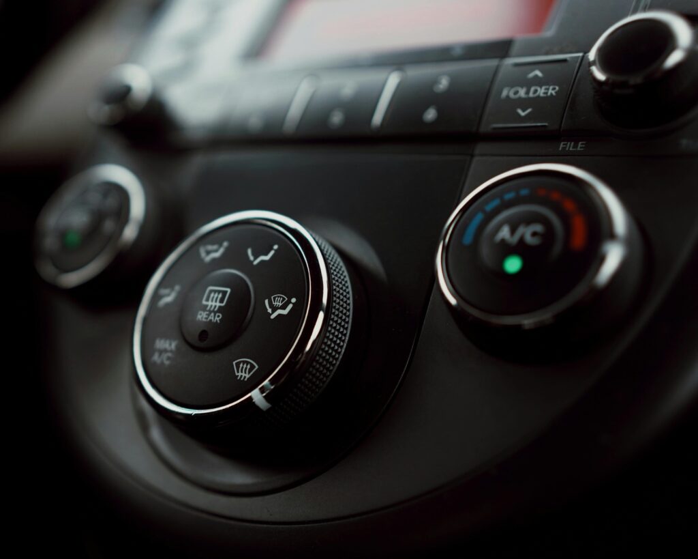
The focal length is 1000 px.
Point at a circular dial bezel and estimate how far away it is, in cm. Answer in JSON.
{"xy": [298, 345], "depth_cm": 22.3}
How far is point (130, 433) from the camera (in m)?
0.276
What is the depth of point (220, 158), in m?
0.304
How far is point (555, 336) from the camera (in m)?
0.206
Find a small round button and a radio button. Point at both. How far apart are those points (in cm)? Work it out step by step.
Small round button: pixel (521, 241), depth ≈ 21.0 cm
Radio button: pixel (439, 99), depth ≈ 26.0 cm
Gap in the image plane ≈ 4.1 cm
Depth gap = 26.0 − 21.0 = 5.0 cm
Straight-line distance = √(gap in the image plane² + depth gap²) = √(4.1² + 5.0²) = 6.5 cm
